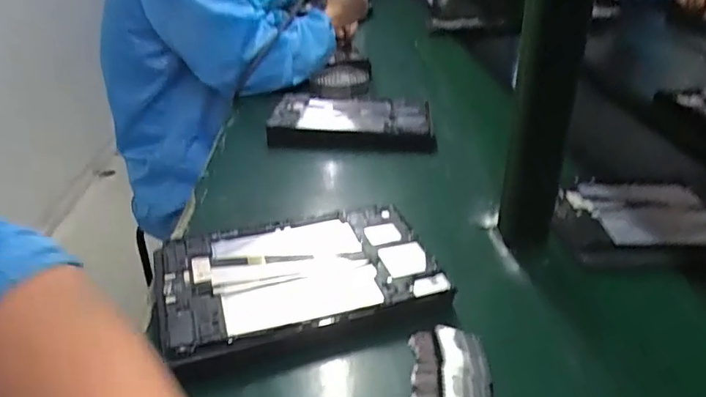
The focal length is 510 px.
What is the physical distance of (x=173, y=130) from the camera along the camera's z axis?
3.287ft

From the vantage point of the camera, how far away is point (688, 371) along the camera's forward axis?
0.537 metres

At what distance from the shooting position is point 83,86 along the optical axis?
3.115ft

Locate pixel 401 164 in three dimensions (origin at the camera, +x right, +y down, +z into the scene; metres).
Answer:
(0.071, -0.050, 0.754)

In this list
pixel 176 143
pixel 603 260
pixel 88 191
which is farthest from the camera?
pixel 88 191

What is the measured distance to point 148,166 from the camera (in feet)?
3.463

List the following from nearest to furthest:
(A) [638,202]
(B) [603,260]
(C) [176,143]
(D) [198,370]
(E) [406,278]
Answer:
(D) [198,370], (E) [406,278], (B) [603,260], (A) [638,202], (C) [176,143]

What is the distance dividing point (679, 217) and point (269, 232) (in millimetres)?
452

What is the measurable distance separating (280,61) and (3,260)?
76.7 centimetres

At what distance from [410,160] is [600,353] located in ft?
1.151

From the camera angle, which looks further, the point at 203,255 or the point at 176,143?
the point at 176,143

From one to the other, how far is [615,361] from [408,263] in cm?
25.5

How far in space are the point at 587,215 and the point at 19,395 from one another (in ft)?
1.827

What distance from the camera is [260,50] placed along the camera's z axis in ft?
3.268

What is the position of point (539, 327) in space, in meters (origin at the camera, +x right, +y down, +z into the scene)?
(0.192, 0.133, 0.529)

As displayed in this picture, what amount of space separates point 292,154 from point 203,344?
42.3 cm

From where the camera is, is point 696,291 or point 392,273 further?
point 696,291

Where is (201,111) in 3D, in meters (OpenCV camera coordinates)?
(-0.284, -0.162, 0.961)

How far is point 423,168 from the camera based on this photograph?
74.8cm

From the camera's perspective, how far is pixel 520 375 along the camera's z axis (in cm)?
53.9

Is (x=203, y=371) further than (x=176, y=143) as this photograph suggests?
No

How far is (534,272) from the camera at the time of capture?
0.513 m

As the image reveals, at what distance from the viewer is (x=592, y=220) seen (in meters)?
0.584
